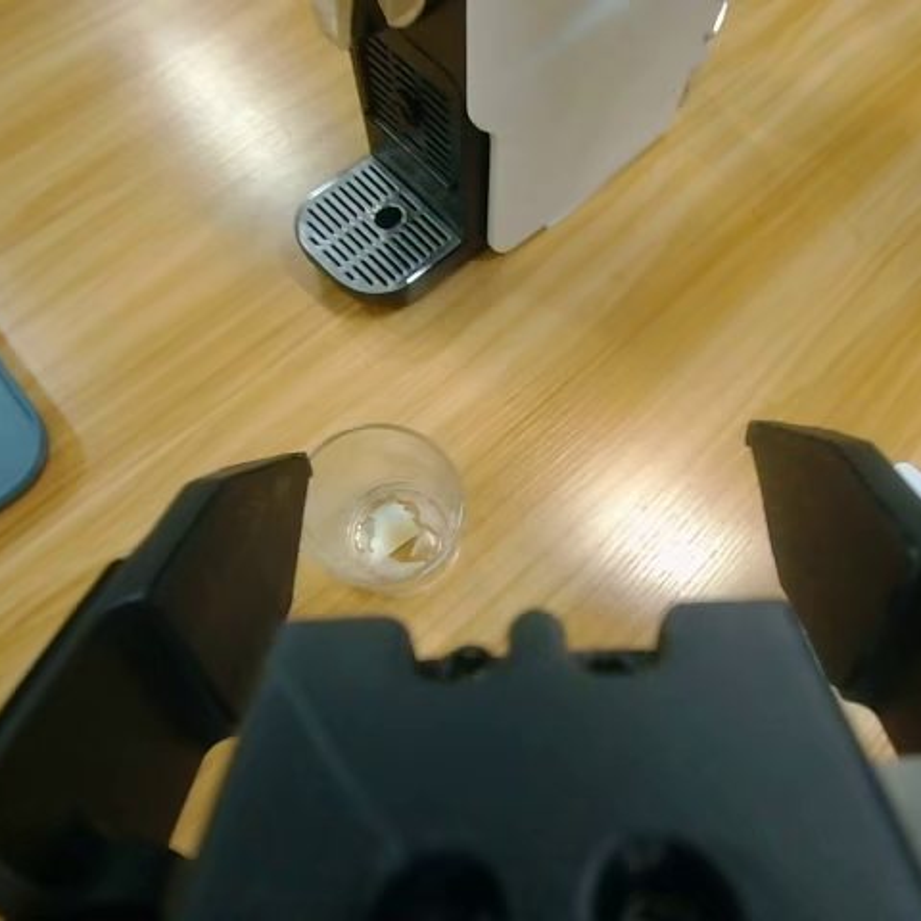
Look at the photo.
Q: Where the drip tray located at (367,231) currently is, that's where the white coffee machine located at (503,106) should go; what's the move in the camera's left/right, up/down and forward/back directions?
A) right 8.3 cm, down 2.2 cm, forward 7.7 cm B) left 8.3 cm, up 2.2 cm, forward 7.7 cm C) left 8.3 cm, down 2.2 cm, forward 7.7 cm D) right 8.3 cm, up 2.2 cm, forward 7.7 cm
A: C)
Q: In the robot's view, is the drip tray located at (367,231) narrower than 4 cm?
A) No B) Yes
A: A)
